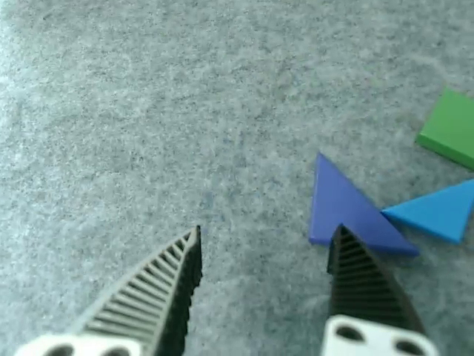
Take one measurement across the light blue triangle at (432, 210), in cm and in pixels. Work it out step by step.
True span ≈ 1.9 cm
Endpoints: (427, 194), (442, 239)
Apparent span = √((442 − 427)² + (239 − 194)²) = 47 px
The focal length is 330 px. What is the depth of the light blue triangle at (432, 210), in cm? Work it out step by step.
Depth = focal length × true span ÷ apparent span = 330 × 1.9 ÷ 47 = 13.3 cm
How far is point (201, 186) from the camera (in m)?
0.17
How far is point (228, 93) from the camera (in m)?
0.19
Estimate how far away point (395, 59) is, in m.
0.17
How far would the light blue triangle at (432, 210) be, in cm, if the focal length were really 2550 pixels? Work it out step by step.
Depth = focal length × true span ÷ apparent span = 2550 × 1.9 ÷ 47 = 103.1 cm
